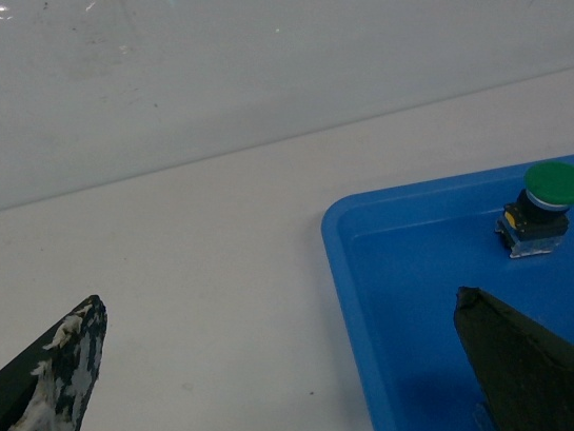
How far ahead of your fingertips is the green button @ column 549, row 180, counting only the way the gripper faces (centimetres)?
around 18.3 centimetres

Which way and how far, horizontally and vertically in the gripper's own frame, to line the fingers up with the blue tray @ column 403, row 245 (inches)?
5.0 inches right; 5.3 inches down

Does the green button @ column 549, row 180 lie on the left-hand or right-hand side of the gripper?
right

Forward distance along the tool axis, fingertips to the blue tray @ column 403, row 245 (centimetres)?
around 22.2 centimetres

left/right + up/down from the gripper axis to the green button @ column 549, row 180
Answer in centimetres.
19.8 centimetres right; 5.6 centimetres down

